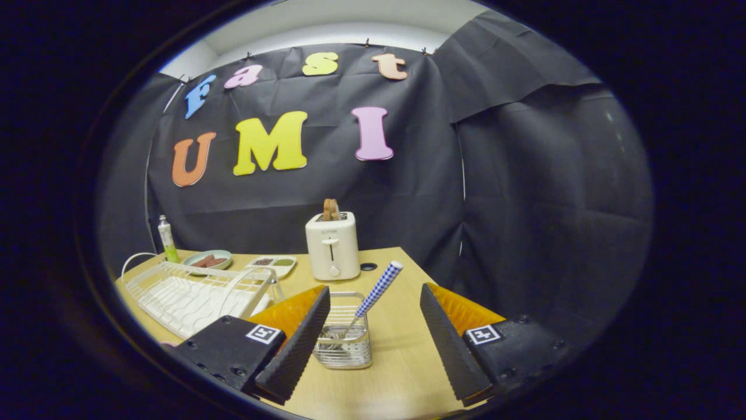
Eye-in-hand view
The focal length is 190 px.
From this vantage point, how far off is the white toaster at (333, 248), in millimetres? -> 412 millimetres
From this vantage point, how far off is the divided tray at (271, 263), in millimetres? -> 516 millimetres
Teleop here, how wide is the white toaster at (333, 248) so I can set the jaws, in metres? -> 0.120 metres
